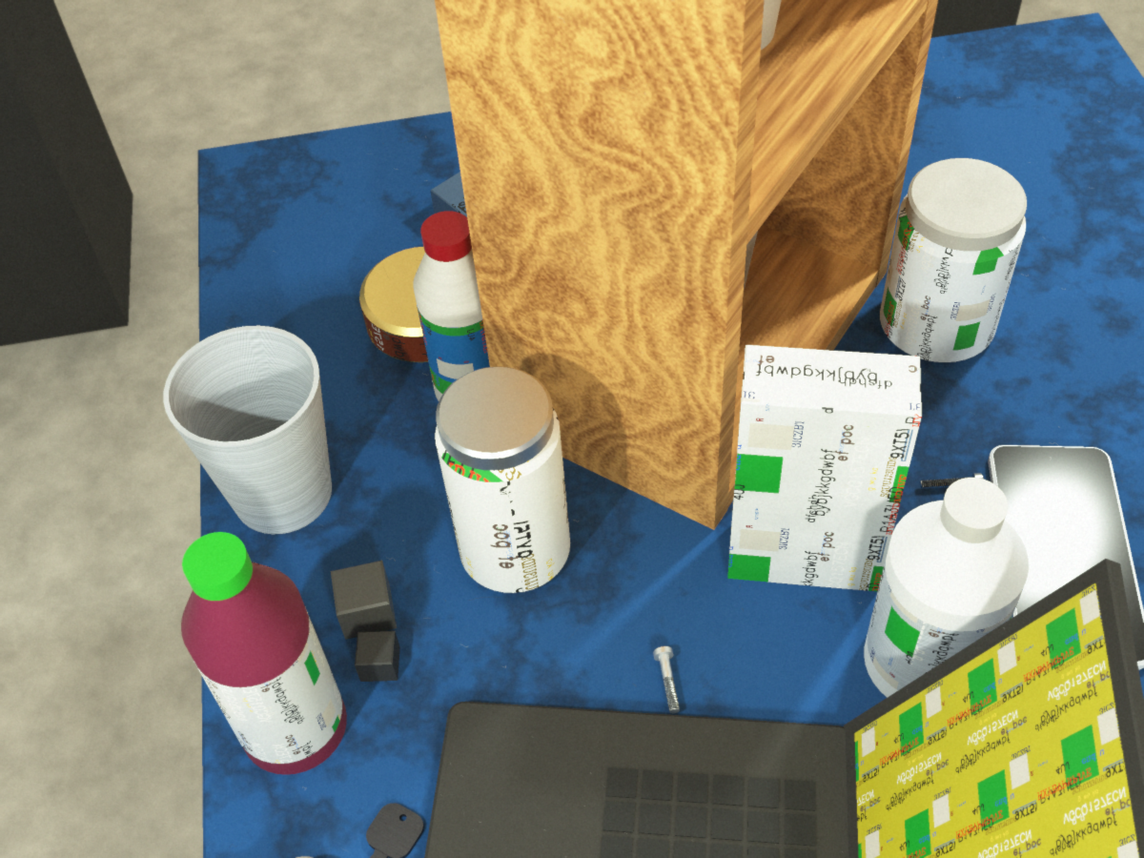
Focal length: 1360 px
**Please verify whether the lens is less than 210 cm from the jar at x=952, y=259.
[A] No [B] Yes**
[B]

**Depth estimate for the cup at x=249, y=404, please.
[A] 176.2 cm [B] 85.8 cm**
[B]

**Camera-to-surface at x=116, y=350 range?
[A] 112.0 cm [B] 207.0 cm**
[B]

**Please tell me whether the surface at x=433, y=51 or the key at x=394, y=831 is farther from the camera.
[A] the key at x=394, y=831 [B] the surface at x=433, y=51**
[B]

